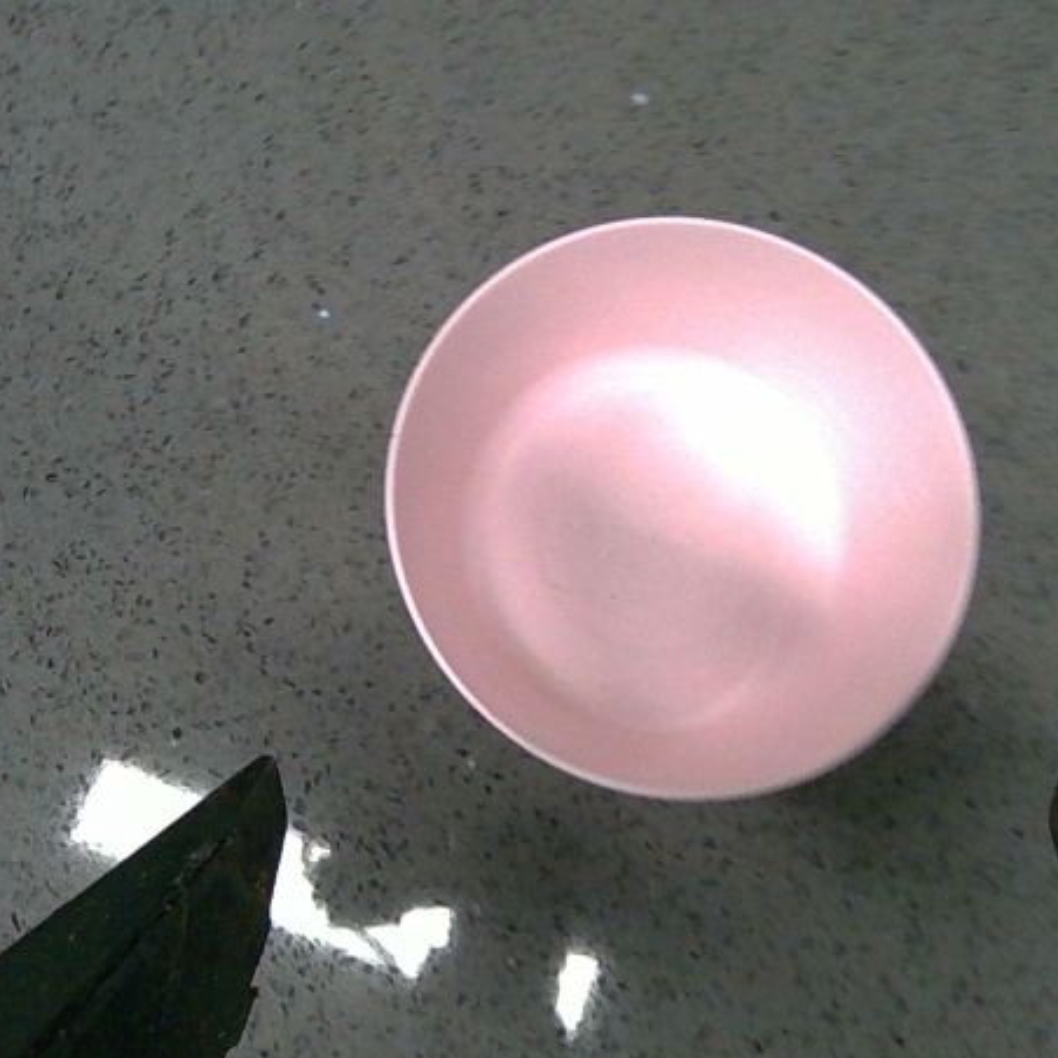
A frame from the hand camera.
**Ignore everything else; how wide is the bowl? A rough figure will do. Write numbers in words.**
Twelve centimetres.

